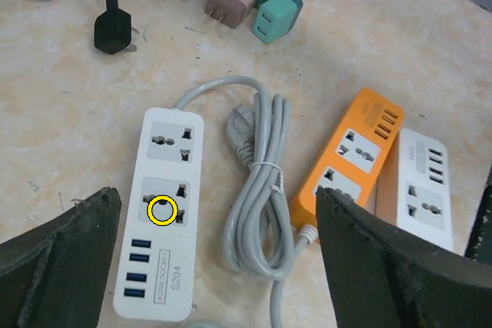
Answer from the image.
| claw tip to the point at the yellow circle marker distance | 0.13 metres |
